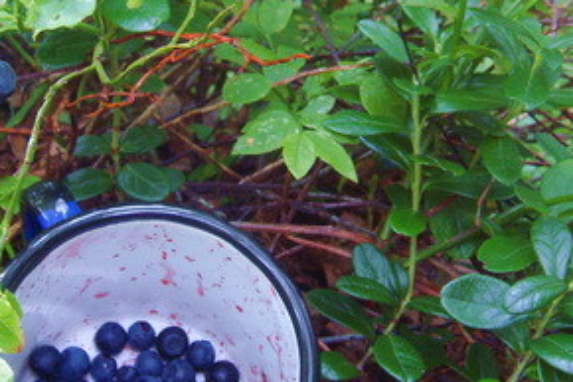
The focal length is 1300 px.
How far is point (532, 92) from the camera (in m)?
0.35
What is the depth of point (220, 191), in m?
0.42
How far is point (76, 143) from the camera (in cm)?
40.1
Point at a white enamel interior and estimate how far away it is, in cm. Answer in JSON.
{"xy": [164, 299], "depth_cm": 40.7}
